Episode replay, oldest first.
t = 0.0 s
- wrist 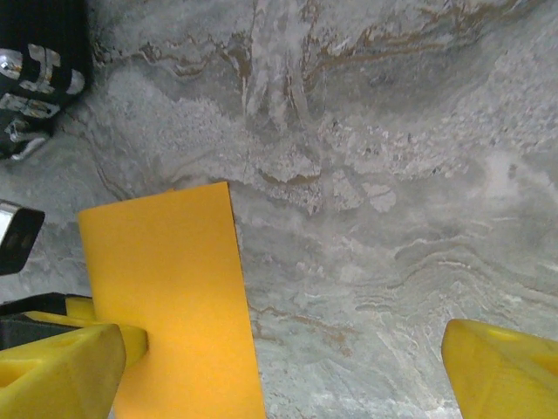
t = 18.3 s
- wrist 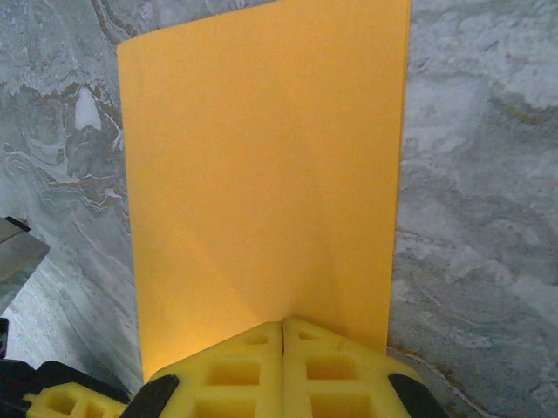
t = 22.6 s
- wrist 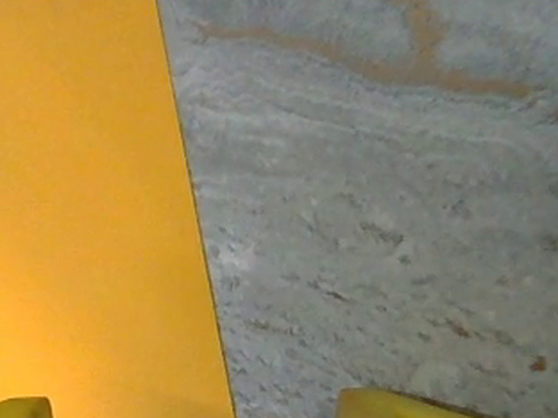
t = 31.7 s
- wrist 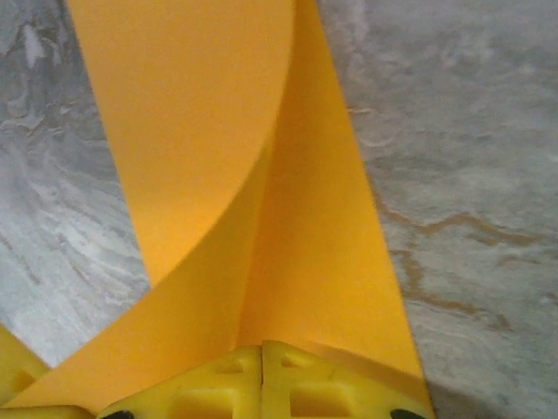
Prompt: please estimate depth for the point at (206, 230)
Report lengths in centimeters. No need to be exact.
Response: 12 centimeters.

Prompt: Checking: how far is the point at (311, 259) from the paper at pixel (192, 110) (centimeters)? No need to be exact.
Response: 5 centimeters.

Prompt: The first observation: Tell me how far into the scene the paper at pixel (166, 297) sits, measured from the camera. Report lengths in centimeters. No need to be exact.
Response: 20 centimeters.

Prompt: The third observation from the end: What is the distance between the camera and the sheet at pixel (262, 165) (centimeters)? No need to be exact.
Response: 9 centimeters.

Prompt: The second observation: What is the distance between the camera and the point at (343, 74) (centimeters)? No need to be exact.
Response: 8 centimeters.

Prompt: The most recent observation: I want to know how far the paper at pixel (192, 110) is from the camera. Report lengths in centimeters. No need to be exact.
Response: 12 centimeters.

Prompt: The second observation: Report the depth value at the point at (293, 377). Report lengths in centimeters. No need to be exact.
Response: 6 centimeters.

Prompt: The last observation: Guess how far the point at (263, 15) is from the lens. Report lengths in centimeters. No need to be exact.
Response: 9 centimeters.

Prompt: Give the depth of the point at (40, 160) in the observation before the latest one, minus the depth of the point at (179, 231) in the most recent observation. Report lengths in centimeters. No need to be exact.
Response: -2 centimeters.

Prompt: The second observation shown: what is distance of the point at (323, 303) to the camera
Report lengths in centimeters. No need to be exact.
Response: 9 centimeters.

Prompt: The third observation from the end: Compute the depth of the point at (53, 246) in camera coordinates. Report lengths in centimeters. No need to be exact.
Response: 18 centimeters.

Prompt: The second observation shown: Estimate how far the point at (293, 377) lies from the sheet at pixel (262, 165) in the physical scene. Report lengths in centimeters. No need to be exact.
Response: 5 centimeters.

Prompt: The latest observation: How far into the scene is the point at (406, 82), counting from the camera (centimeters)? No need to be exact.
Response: 7 centimeters.

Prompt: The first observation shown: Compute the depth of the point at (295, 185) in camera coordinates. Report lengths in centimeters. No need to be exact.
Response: 18 centimeters.

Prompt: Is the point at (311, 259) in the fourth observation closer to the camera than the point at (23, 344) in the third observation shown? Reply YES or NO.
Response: YES.

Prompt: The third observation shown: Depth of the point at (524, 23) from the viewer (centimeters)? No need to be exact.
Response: 8 centimeters.

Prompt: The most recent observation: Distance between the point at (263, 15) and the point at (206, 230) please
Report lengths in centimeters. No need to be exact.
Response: 6 centimeters.

